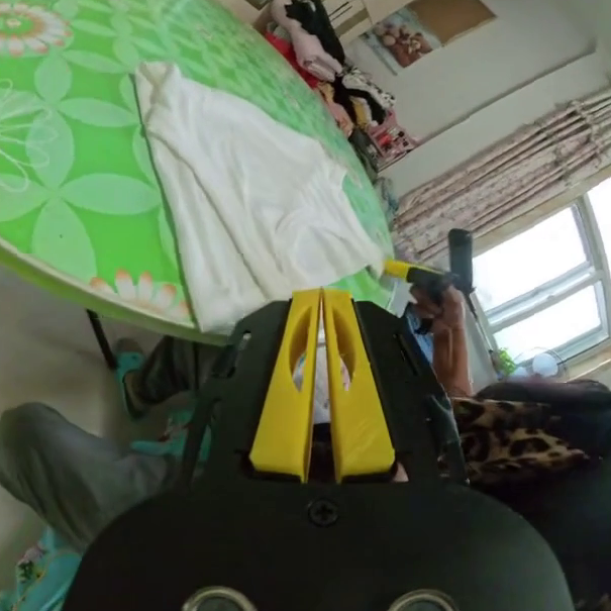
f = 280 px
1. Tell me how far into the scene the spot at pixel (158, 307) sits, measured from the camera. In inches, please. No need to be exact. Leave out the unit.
6
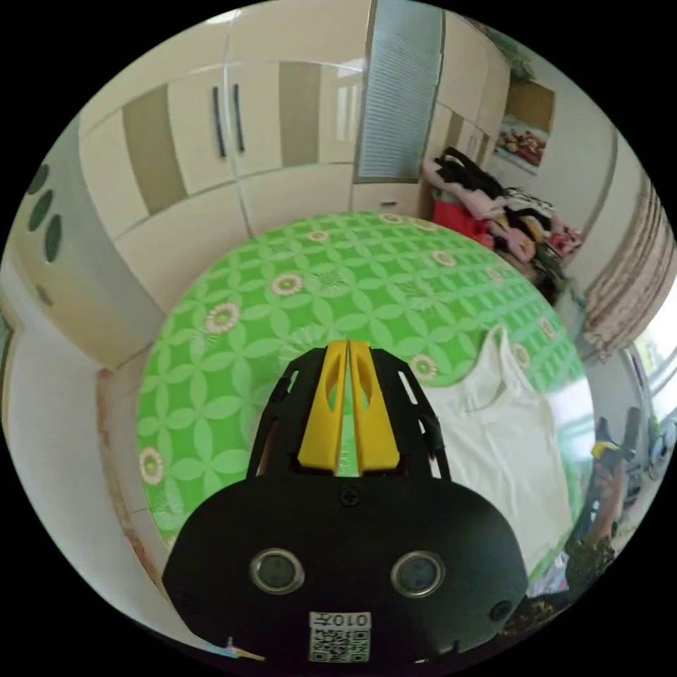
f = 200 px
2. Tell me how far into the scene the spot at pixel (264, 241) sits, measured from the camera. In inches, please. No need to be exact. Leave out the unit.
18
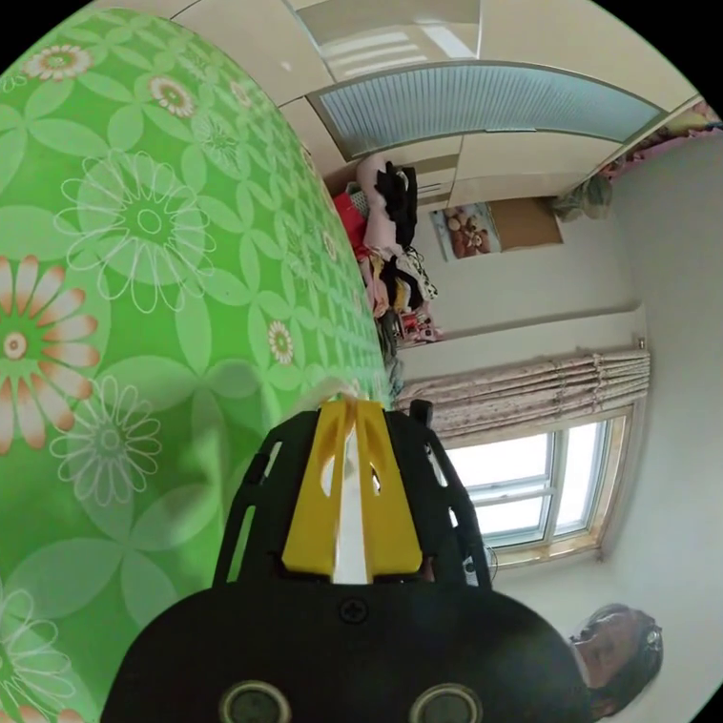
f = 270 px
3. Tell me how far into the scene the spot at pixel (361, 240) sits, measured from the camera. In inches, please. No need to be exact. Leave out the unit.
46
